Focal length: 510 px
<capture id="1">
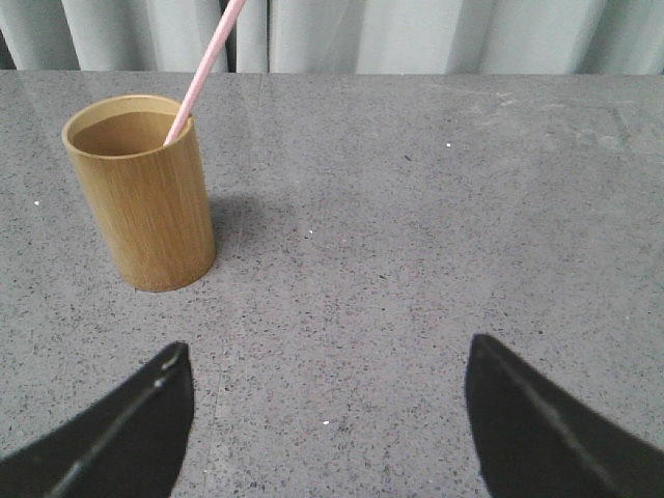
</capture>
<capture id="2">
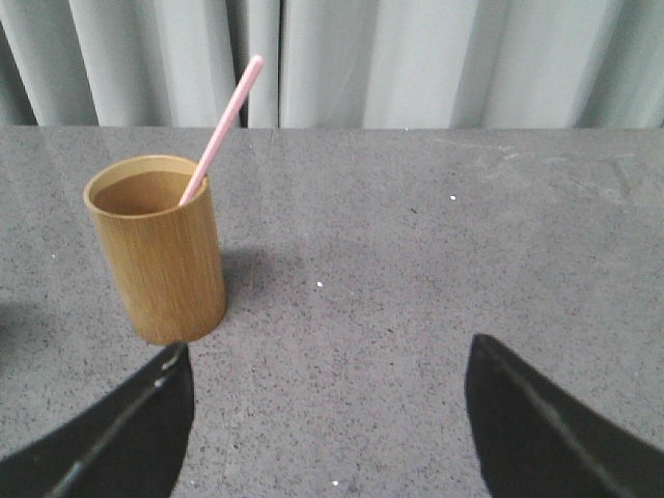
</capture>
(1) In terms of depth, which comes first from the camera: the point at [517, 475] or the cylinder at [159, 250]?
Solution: The point at [517, 475]
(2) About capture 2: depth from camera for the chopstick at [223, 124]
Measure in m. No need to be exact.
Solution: About 0.34 m
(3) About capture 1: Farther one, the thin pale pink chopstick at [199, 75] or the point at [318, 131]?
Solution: The point at [318, 131]
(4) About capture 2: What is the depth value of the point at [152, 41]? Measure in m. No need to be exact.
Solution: About 0.66 m
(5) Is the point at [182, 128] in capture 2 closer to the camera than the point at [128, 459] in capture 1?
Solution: No
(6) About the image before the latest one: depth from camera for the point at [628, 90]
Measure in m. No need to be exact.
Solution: About 0.67 m
